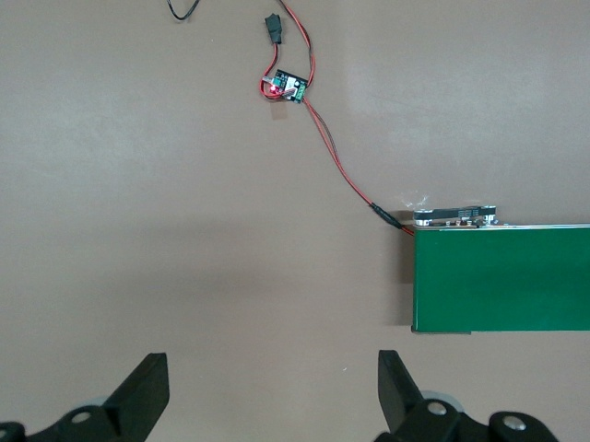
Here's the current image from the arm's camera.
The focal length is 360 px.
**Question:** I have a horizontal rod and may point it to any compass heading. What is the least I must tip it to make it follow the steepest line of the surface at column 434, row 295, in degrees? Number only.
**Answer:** 3

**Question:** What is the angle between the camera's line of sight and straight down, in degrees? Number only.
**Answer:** 10

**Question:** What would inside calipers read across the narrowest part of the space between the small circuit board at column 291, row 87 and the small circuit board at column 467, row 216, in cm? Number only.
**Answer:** 23

